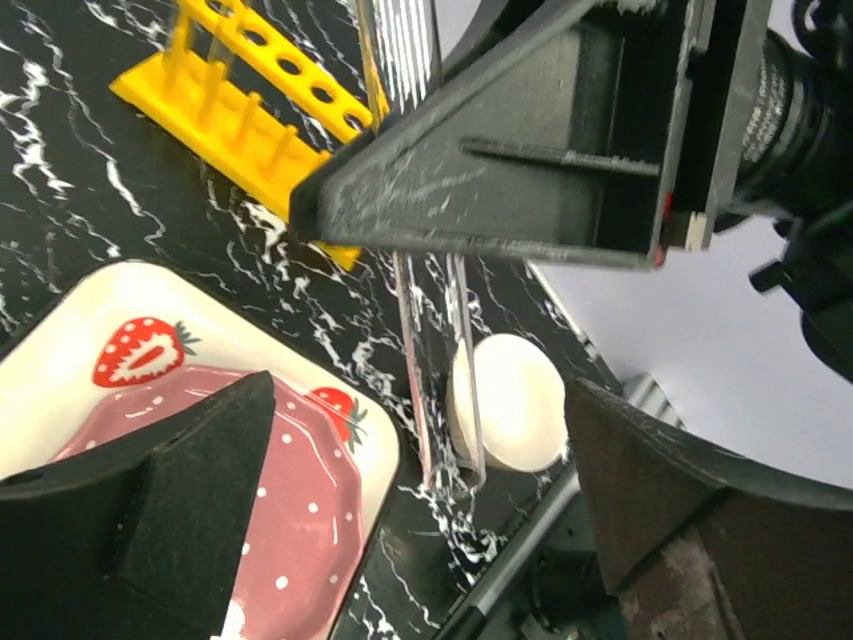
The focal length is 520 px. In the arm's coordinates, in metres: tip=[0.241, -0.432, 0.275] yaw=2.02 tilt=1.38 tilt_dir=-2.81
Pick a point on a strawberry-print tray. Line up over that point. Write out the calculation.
Strawberry-print tray: pixel (135, 323)
Going straight down, the gripper lands at: (421, 392)
Offset right in the image ≈ -0.075 m
Offset up in the image ≈ 0.113 m
Image right, in the arm's axes = (cos(yaw), sin(yaw)) = (cos(2.02), sin(2.02)) = (-0.434, 0.901)
Image up, in the arm's axes = (-sin(yaw), cos(yaw)) = (-0.901, -0.434)
Move = offset right × image right + offset up × image up = -0.075 × (-0.434, 0.901) + 0.113 × (-0.901, -0.434) = (-0.069, -0.117) m
Target = tip + move = (0.241, -0.432) + (-0.069, -0.117) = (0.172, -0.549) m
Distance to move = √((-0.069)² + (-0.117)²) = 0.136 m
Already lined up (within 0.02 m)? 0.136 ≥ 0.02, so no
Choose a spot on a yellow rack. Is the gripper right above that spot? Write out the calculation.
Yellow rack: pixel (181, 90)
Going straight down, the gripper lands at: (421, 392)
Offset right in the image ≈ -0.092 m
Offset up in the image ≈ 0.313 m
Image right, in the arm's axes = (cos(yaw), sin(yaw)) = (cos(2.02), sin(2.02)) = (-0.434, 0.901)
Image up, in the arm's axes = (-sin(yaw), cos(yaw)) = (-0.901, -0.434)
Move = offset right × image right + offset up × image up = -0.092 × (-0.434, 0.901) + 0.313 × (-0.901, -0.434) = (-0.242, -0.219) m
Target = tip + move = (0.241, -0.432) + (-0.242, -0.219) = (-0.001, -0.651) m
Distance to move = √((-0.242)² + (-0.219)²) = 0.326 m
Lined up (within 0.02 m)? 0.326 ≥ 0.02, so no
